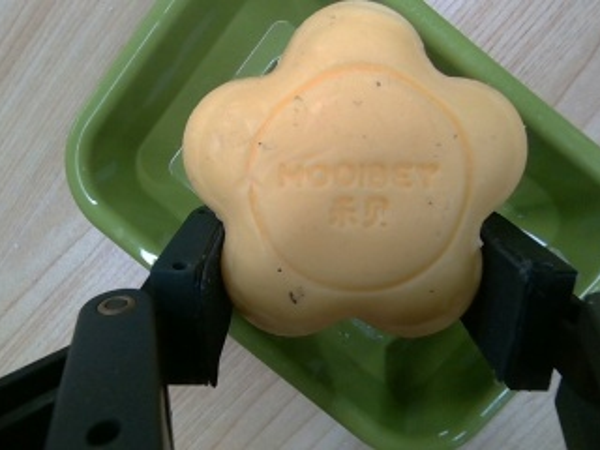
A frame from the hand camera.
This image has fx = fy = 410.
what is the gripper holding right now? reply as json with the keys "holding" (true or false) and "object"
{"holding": true, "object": "orange flower-shaped item with mooibey printed on it"}
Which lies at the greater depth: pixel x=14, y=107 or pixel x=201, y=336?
Pixel x=14, y=107 is further.
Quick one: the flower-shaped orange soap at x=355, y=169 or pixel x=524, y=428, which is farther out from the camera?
Pixel x=524, y=428 is the more distant one.
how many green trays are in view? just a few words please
one green tray
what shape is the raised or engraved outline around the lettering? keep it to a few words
a circle
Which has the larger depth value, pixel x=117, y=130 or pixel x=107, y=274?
My answer is pixel x=107, y=274.
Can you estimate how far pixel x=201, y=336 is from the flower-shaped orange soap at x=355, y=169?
About 3.7 cm, straight-line.
